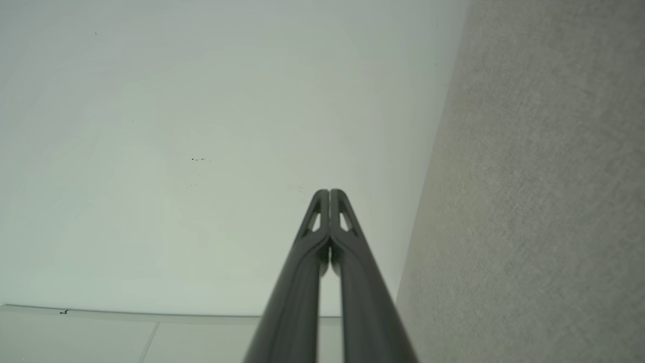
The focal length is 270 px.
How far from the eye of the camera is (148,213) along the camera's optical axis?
562 mm

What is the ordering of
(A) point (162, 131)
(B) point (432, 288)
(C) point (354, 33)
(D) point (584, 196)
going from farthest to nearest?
(A) point (162, 131) → (C) point (354, 33) → (B) point (432, 288) → (D) point (584, 196)

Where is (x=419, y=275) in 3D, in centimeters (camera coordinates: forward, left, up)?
(40.3, -15.2, -14.6)

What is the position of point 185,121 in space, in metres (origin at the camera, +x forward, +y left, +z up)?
(0.470, 0.246, 0.107)

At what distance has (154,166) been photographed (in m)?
0.516

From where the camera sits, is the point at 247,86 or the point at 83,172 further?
the point at 83,172

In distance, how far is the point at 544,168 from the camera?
16.6 cm

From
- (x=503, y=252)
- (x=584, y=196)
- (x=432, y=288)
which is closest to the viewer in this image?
(x=584, y=196)

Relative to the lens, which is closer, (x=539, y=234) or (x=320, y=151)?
(x=539, y=234)

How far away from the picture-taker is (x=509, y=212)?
0.647 feet

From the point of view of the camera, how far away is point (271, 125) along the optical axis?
473mm

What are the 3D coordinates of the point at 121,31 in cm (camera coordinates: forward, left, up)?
(42.3, 33.3, 24.8)

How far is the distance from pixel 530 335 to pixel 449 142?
0.662ft

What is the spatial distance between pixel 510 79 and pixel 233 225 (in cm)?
53.7

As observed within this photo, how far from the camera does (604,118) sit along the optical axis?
12.7 cm

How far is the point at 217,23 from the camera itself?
0.415 m

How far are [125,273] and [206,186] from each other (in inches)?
14.19

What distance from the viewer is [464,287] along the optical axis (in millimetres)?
262

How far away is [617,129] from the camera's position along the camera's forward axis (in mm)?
120

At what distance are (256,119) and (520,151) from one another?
0.394 m

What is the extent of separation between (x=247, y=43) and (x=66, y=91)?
0.354 meters

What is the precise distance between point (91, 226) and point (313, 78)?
23.48 inches

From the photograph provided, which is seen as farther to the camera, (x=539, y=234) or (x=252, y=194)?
(x=252, y=194)
